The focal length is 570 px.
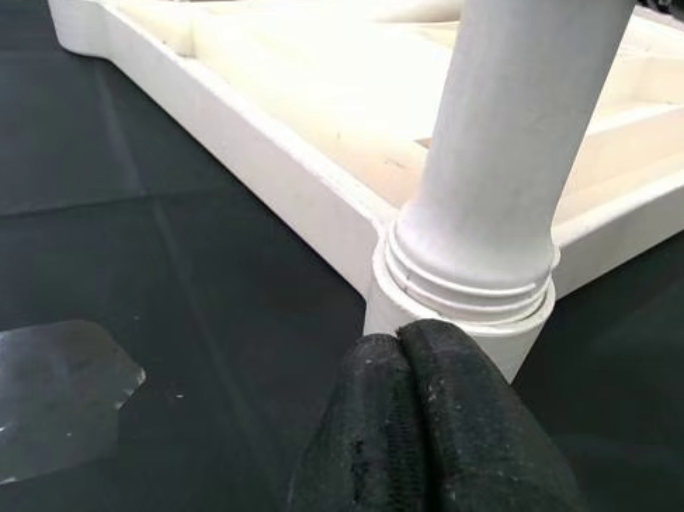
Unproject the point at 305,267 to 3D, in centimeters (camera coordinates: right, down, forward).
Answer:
(-1.4, 0.5, 22.7)

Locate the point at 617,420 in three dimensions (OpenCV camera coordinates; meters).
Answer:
(0.092, 0.055, 0.183)

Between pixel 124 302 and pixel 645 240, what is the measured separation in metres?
0.212

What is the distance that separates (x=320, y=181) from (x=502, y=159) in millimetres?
88

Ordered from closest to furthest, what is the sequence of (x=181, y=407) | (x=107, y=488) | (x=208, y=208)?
(x=107, y=488) → (x=181, y=407) → (x=208, y=208)

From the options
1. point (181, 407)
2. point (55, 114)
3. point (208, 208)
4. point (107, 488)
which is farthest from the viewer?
point (55, 114)

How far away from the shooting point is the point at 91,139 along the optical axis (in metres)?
0.289

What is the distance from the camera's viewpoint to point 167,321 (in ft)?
0.638

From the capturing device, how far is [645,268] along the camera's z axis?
0.823 ft

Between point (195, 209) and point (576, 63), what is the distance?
178mm

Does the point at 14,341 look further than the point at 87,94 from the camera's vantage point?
No

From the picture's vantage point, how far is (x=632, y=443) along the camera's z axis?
17.6cm

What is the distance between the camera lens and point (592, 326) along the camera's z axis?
0.218 m

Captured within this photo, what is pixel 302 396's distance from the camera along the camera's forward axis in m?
0.176

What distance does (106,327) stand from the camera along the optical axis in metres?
0.189

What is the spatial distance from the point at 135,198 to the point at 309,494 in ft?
0.707

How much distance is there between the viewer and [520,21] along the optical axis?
10.8cm

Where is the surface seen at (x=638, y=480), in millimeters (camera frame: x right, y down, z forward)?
(90, 68, 165)

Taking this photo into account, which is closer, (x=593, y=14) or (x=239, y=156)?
(x=593, y=14)

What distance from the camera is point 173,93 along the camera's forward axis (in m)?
0.297

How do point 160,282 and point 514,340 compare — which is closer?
point 514,340

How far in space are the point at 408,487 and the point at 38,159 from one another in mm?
263

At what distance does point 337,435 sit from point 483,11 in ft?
0.284
